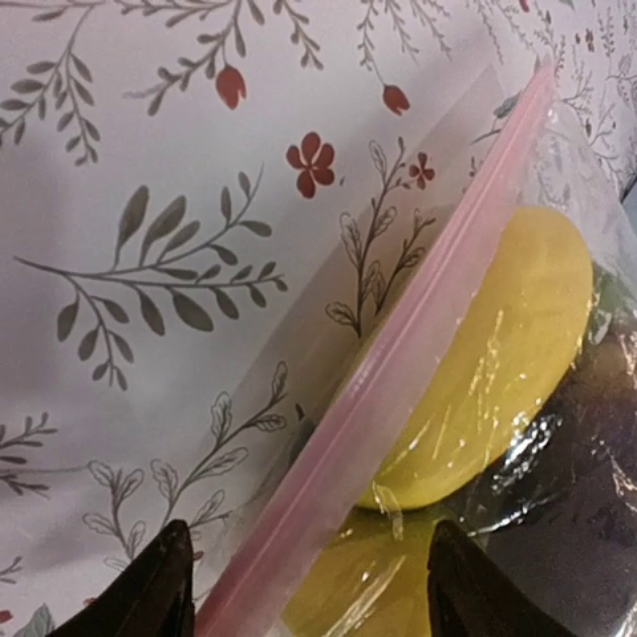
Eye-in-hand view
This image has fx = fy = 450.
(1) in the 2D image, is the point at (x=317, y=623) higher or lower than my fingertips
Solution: Lower
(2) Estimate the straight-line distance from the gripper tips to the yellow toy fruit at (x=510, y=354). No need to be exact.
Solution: Roughly 7 cm
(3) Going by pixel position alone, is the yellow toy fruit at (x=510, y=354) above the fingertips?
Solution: Yes
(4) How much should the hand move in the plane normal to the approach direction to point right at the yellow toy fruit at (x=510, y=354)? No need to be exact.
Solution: 5 cm to the right, 3 cm up
